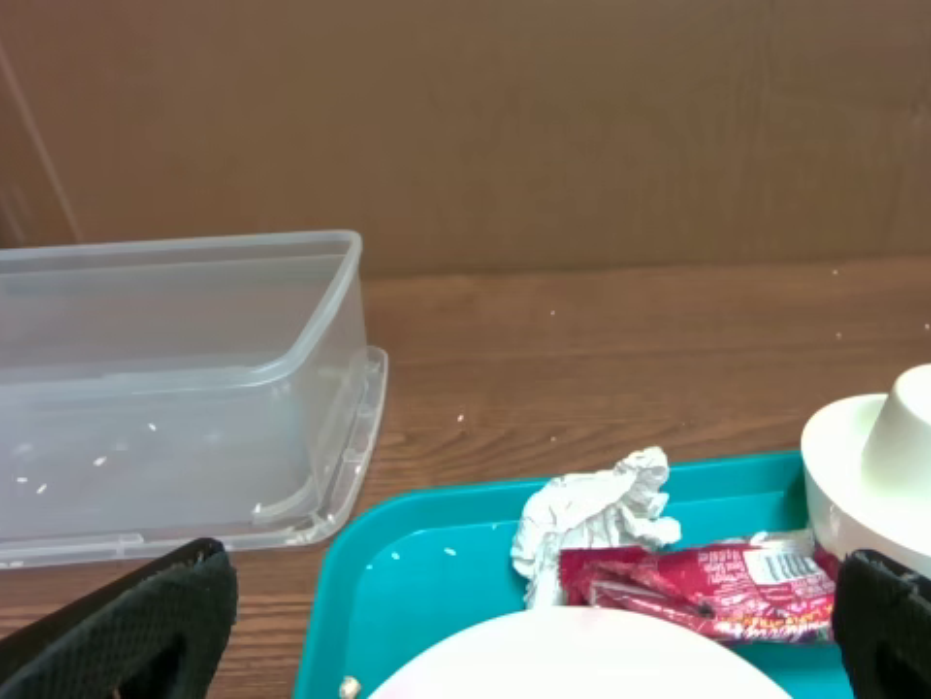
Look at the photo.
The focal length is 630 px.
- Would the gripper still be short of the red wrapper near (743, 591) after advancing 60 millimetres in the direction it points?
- Yes.
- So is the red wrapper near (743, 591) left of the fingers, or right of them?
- Right.
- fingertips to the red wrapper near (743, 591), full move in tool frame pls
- Right 91 millimetres, down 142 millimetres, forward 129 millimetres.
